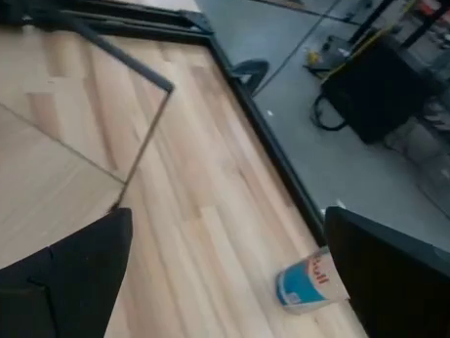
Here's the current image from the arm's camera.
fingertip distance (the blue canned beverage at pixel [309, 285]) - 25.8 cm
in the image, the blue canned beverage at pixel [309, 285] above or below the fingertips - below
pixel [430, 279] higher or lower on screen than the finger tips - lower
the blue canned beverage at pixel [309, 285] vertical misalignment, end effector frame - down 17.5 cm
